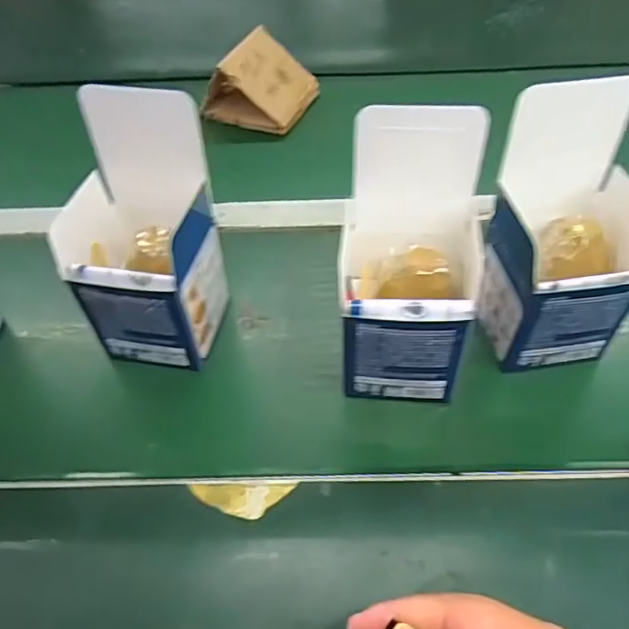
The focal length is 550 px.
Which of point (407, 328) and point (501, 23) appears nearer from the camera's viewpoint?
point (407, 328)

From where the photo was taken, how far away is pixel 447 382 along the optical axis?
38.9 centimetres

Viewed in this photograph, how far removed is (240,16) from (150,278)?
70.4 centimetres

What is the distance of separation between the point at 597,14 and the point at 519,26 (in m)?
0.126

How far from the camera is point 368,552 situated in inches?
13.43

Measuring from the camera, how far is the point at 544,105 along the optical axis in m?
0.351

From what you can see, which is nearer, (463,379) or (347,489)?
(347,489)

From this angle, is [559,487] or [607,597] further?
[559,487]

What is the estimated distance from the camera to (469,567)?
0.335 meters

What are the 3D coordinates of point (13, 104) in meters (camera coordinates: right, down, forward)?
(-0.543, -0.379, 0.994)

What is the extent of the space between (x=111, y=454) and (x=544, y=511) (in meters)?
0.345

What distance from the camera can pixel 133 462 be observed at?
1.561 ft

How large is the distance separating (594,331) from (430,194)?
0.518 ft

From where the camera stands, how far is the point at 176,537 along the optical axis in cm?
35.2

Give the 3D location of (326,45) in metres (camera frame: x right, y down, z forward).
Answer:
(0.017, -0.401, 0.820)

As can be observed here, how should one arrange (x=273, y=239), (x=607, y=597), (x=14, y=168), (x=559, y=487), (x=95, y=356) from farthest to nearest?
(x=14, y=168) → (x=273, y=239) → (x=95, y=356) → (x=559, y=487) → (x=607, y=597)

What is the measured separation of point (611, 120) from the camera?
36.5 cm

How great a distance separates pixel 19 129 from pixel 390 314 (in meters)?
0.973

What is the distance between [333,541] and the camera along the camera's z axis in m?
0.346

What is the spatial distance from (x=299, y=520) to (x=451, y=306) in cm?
16.8

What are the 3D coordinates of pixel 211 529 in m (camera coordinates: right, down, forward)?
(-0.066, 0.138, 0.353)

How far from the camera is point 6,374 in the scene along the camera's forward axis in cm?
46.6

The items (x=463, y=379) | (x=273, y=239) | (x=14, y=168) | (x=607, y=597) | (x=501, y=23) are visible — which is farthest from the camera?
(x=14, y=168)
